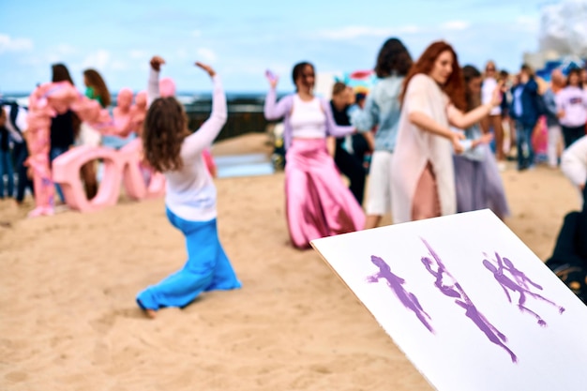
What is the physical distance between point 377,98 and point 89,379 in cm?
298

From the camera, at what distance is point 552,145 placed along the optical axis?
10.5m

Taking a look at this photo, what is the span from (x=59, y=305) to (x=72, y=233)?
2345 mm

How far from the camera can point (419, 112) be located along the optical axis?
3990 millimetres

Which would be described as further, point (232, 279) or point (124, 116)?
point (124, 116)

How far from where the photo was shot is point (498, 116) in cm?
1108

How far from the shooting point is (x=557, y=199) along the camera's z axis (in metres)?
7.91

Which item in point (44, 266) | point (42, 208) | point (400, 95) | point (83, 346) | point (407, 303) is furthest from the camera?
point (42, 208)

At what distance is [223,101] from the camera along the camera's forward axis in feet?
13.3

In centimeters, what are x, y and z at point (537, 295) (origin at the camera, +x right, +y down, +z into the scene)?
(69, 28, 184)

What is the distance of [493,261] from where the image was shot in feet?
6.14

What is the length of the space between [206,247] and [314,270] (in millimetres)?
1180

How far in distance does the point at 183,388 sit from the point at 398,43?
10.4ft

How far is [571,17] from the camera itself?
30.5 meters

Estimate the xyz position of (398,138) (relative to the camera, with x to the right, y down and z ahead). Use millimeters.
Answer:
(684, -374, 4289)

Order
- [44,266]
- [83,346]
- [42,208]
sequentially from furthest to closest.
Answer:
[42,208] → [44,266] → [83,346]

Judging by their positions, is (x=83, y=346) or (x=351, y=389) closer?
(x=351, y=389)

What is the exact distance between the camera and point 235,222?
6.96 metres

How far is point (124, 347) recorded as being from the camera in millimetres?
3566

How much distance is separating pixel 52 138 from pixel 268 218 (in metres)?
2.66

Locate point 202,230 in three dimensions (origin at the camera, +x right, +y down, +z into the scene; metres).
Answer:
(-0.58, 0.22, 4.13)

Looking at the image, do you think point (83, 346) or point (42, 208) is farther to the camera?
point (42, 208)

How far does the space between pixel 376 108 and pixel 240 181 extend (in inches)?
209
